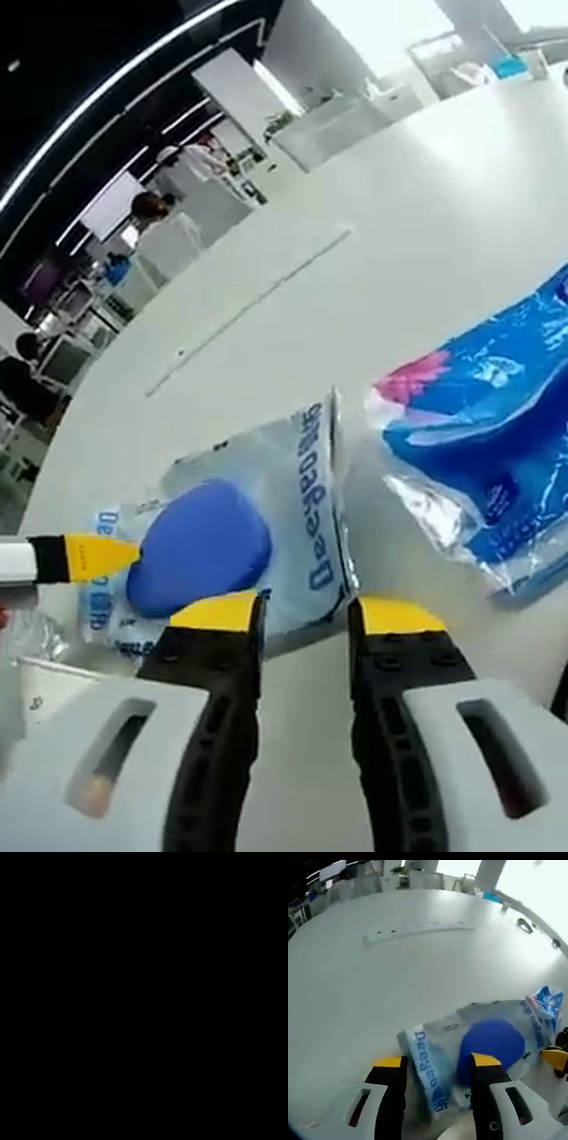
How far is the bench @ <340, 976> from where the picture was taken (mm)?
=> 167
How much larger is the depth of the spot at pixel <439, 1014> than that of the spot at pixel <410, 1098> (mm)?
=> 54
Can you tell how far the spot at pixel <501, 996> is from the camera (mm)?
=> 183
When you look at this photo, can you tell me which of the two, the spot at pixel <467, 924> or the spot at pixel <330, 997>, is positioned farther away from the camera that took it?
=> spot at pixel <467, 924>
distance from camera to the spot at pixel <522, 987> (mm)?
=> 205
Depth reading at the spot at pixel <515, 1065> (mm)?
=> 122
